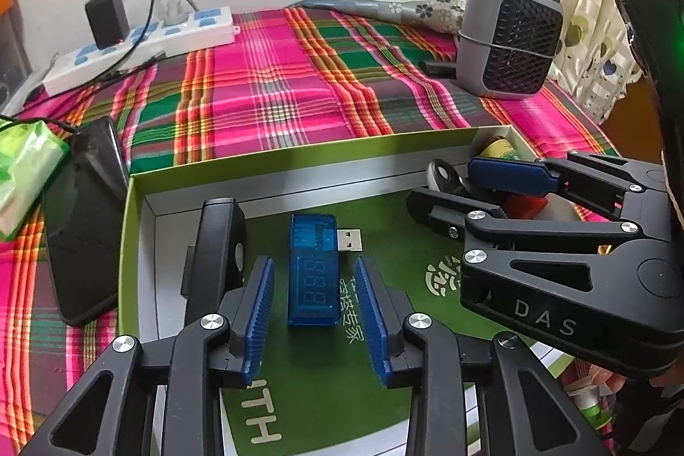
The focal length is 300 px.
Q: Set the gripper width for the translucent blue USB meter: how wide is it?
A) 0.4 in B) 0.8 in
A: B
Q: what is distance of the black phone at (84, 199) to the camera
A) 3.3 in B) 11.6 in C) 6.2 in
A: C
